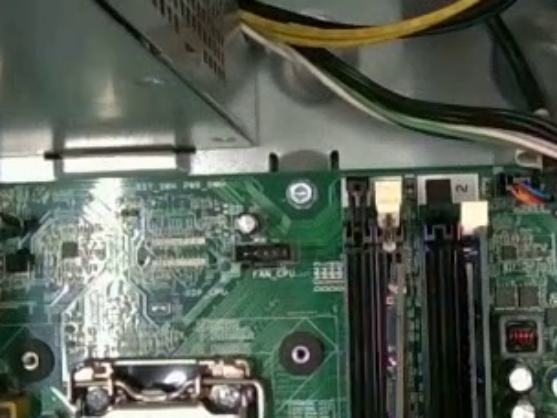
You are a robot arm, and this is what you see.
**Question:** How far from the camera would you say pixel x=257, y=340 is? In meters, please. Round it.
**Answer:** about 0.20 m

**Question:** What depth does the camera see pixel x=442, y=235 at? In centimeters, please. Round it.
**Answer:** about 18 cm

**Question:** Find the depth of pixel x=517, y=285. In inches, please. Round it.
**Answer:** about 7 in

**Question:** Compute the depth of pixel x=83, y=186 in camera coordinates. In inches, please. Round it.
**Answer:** about 8 in

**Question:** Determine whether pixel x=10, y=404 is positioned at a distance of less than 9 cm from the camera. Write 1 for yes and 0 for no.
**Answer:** 0

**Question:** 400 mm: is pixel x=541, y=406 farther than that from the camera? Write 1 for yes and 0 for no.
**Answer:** 0

